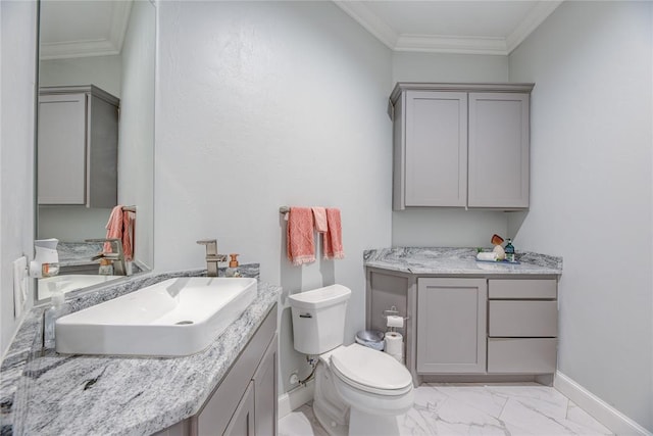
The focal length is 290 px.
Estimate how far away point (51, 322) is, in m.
0.758
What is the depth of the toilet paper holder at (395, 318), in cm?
215.2
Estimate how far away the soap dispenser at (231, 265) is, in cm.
141.8
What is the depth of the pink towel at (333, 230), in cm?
191.0
